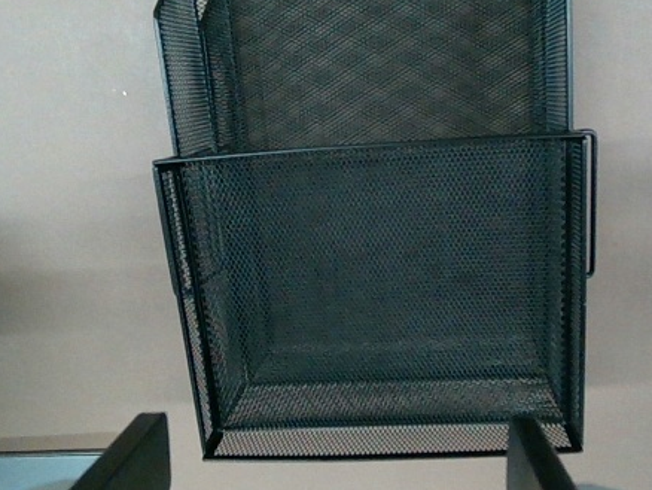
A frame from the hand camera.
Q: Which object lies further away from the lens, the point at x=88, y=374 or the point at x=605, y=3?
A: point at x=88, y=374
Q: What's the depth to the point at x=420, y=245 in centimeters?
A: 48.1
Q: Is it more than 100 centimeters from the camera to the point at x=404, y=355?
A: no
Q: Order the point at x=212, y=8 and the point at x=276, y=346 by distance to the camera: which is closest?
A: point at x=212, y=8
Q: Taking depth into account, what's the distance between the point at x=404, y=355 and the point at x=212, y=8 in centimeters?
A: 32.3
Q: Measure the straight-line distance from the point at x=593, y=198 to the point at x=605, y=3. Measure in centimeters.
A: 18.2
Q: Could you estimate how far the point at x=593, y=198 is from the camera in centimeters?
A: 33.6
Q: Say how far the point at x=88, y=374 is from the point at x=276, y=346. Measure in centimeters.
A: 18.8
